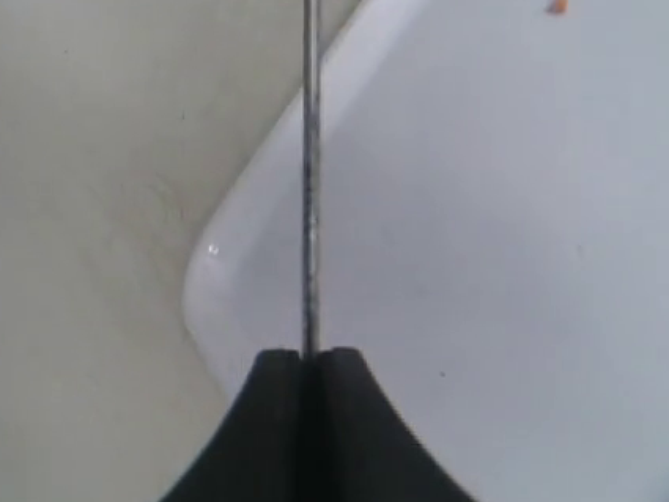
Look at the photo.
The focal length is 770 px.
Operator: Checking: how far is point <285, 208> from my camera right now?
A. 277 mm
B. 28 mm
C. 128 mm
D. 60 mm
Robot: A. 277 mm
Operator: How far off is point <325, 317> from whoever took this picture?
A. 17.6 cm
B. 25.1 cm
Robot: B. 25.1 cm
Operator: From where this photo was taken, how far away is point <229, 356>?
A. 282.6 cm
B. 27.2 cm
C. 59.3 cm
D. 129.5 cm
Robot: B. 27.2 cm
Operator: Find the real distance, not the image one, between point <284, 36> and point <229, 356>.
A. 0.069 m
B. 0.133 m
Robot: B. 0.133 m
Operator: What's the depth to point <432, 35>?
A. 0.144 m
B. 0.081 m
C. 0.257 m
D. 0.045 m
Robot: C. 0.257 m
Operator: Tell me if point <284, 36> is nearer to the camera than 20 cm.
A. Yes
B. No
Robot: B. No
